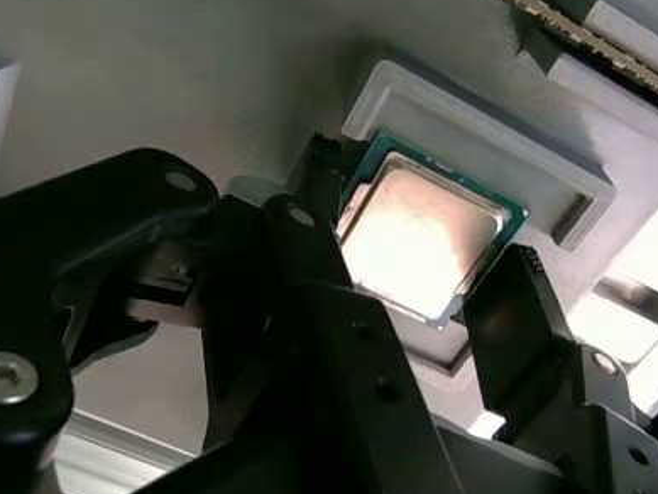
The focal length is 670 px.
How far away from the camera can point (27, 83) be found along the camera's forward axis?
0.15 meters

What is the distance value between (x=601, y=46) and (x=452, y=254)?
0.180 feet

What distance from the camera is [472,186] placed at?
5.56 inches

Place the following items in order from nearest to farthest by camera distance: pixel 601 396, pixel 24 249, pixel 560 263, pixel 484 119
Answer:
pixel 24 249, pixel 601 396, pixel 484 119, pixel 560 263

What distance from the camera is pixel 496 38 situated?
0.14 metres

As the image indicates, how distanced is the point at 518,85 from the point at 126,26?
0.08m

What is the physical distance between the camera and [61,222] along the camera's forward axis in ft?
0.30

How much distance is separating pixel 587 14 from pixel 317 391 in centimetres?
7.7

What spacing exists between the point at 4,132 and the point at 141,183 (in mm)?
72

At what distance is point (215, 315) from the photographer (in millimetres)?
111

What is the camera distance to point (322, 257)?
0.11 m

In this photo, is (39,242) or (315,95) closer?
(39,242)

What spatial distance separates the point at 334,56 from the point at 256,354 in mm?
71

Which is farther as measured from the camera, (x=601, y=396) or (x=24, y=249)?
(x=601, y=396)

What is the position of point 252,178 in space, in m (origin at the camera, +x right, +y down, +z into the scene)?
(-0.014, -0.013, 0.128)

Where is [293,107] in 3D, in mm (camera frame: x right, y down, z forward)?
(-8, -30, 148)

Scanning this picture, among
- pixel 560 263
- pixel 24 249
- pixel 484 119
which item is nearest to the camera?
pixel 24 249

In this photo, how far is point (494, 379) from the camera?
134mm

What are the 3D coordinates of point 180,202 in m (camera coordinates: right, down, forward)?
(-0.023, -0.007, 0.105)

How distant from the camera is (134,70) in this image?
0.15 metres

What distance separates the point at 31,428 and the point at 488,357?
9.8 cm

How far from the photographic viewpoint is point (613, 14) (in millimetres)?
110

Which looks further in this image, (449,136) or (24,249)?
(449,136)
